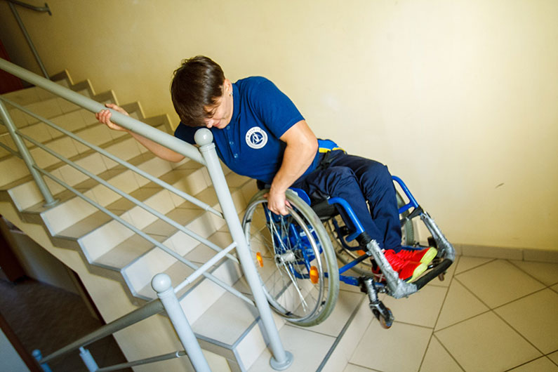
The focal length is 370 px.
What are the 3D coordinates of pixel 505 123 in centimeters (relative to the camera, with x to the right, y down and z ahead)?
(109, -30, 176)

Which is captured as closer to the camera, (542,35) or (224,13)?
(542,35)

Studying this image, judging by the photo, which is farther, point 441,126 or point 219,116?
point 441,126

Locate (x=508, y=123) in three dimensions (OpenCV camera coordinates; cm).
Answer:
(110, -30, 175)

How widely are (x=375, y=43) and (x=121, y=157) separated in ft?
6.34

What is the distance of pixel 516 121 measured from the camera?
173 centimetres

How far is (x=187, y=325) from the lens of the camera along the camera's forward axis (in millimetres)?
1090

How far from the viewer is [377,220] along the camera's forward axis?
150 centimetres

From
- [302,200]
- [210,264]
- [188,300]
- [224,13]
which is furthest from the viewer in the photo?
[224,13]

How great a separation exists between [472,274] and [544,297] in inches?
13.2

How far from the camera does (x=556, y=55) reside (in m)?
1.54

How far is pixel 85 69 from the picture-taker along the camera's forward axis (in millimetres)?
3223

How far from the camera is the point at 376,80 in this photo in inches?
77.4

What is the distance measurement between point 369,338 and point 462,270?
70 cm

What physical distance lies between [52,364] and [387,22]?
3.56m

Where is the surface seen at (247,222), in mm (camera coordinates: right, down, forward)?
(-146, 167, 1689)

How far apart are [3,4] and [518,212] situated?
4495mm

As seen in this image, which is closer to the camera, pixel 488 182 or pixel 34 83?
pixel 34 83

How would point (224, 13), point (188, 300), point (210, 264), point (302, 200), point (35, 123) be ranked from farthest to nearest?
1. point (35, 123)
2. point (224, 13)
3. point (188, 300)
4. point (302, 200)
5. point (210, 264)

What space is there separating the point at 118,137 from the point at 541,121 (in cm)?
278

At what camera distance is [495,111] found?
1758mm

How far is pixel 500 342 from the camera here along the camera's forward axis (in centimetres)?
154

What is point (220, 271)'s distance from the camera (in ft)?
6.27
